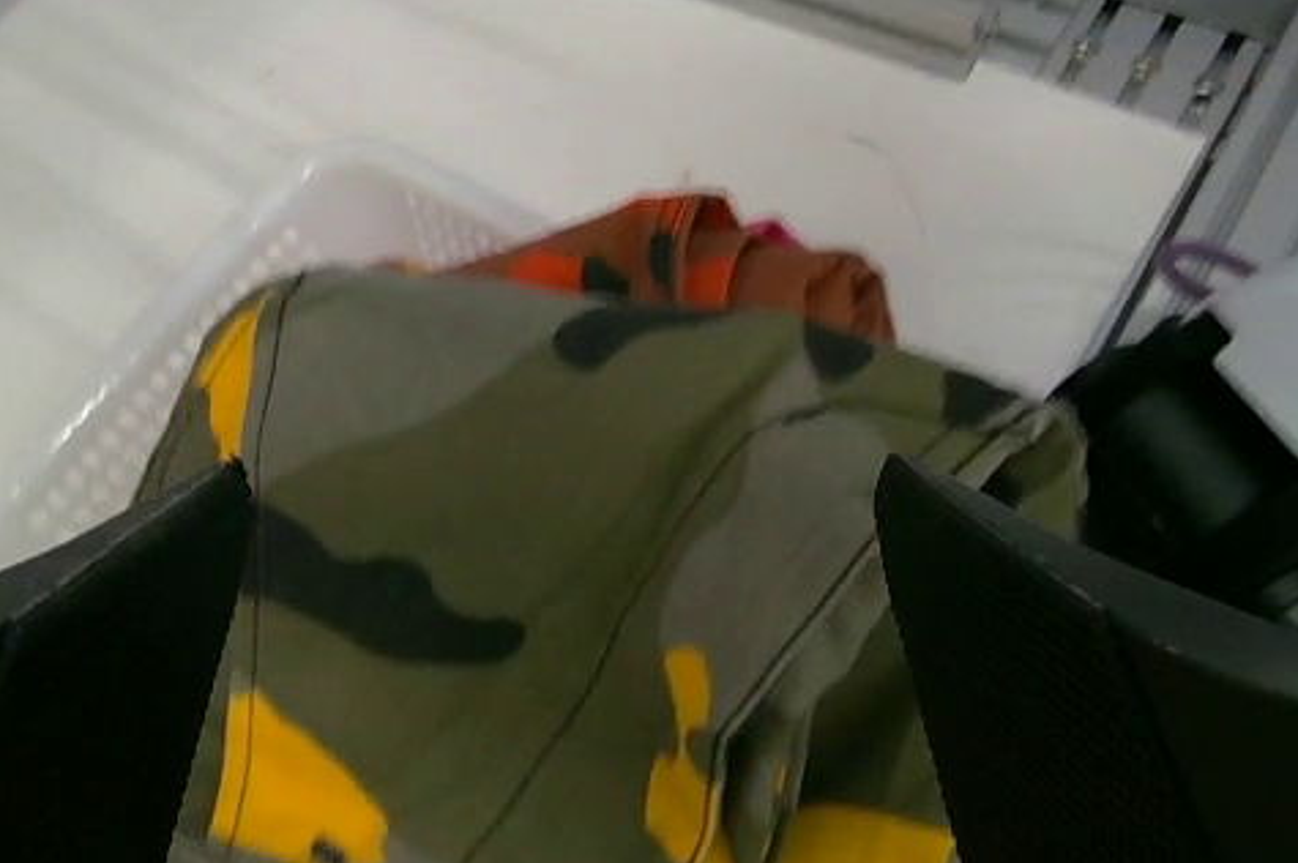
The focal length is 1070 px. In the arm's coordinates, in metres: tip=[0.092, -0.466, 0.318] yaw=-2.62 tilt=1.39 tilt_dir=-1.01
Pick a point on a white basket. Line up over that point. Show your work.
White basket: pixel (359, 206)
Going straight down, the gripper lands at: (724, 755)
Gap right in the image ≈ -0.132 m
Gap up in the image ≈ 0.219 m
Image right, in the arm's axes = (cos(yaw), sin(yaw)) = (cos(-2.62), sin(-2.62)) = (-0.867, -0.498)
Image up, in the arm's axes = (-sin(yaw), cos(yaw)) = (0.498, -0.867)
Move = gap right × image right + gap up × image up = -0.132 × (-0.867, -0.498) + 0.219 × (0.498, -0.867) = (0.224, -0.124) m
New position = tip + move = (0.092, -0.466) + (0.224, -0.124) = (0.316, -0.590) m
Distance to move = √(0.224² + (-0.124)²) = 0.256 m
Lined up to begin with (within 0.02 m)? 0.256 ≥ 0.02, so no
